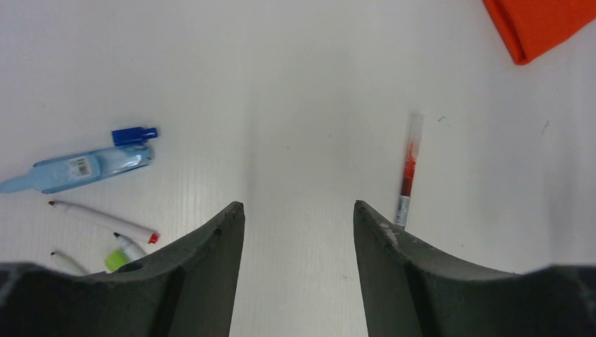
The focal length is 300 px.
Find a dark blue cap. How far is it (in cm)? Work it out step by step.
Pixel: (134, 135)
Edge pixels: (113, 139), (157, 132)
Apparent span = √((157 − 113)² + (139 − 132)²) = 45 px
Real span ≈ 3.5 cm
Depth = focal length × real span / apparent span = 300 × 3.5 / 45 = 23.3 cm
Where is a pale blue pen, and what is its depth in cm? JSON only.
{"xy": [91, 168], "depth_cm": 23.9}
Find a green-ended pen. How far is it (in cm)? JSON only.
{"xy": [121, 255], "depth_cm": 25.1}
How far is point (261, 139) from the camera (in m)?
0.279
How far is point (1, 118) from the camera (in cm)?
23.8
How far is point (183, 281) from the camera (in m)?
0.073
